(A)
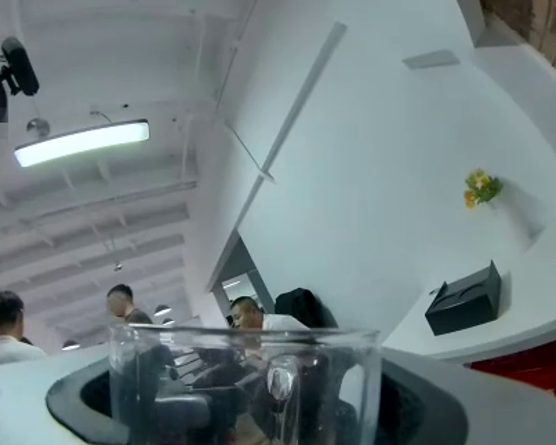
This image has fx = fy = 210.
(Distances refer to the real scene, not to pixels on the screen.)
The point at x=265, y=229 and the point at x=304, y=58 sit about 4.7 ft from each other.
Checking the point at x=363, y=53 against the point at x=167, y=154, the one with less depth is the point at x=363, y=53.
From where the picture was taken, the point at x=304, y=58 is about 3.7 ft away.
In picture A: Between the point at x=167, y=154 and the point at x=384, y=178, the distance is 8.7 ft.
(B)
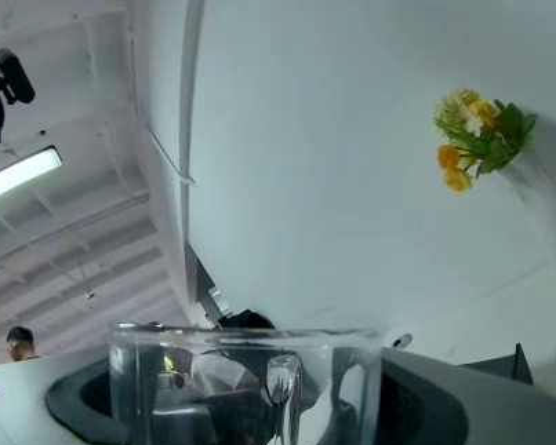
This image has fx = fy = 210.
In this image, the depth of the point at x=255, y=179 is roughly 2.7 ft.
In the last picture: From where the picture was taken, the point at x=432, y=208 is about 1.3 ft away.
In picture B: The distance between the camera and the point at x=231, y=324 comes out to 4.3 ft.
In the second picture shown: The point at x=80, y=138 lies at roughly 4.9 ft from the camera.
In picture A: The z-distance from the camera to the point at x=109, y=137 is 4.4 ft.
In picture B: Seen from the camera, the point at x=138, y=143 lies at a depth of 6.4 ft.
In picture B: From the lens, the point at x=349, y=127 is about 1.6 ft away.
